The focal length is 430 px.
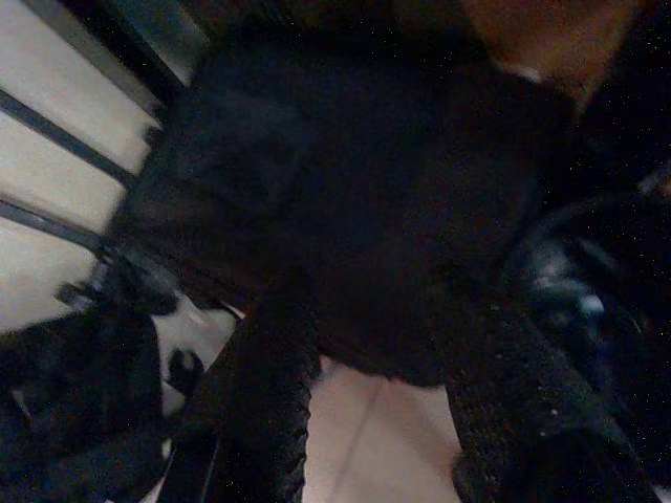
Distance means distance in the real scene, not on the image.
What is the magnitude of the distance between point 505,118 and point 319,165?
21.9 cm

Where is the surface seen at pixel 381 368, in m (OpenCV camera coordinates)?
(0.045, 0.125, 0.456)

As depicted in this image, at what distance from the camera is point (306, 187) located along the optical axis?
51.4 centimetres

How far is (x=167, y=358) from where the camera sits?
2.308 feet

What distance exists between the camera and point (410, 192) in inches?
18.93

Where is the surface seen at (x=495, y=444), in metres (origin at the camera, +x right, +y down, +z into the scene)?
(0.022, 0.027, 0.060)

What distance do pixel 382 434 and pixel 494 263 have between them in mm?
363

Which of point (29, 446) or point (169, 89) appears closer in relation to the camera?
point (29, 446)

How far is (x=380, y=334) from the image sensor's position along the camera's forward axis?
45.9 centimetres

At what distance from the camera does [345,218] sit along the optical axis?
0.493 m

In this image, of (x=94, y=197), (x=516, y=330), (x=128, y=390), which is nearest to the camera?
(x=516, y=330)

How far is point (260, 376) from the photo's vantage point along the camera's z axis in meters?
0.065

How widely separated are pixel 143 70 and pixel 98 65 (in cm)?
7.4

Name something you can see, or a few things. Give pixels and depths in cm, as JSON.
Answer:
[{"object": "black soft-sided suitcase", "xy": [345, 199], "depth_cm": 49.8}]

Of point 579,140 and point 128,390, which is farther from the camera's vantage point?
point 128,390

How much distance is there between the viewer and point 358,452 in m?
0.669

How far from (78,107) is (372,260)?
561 mm

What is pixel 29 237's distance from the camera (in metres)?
0.657
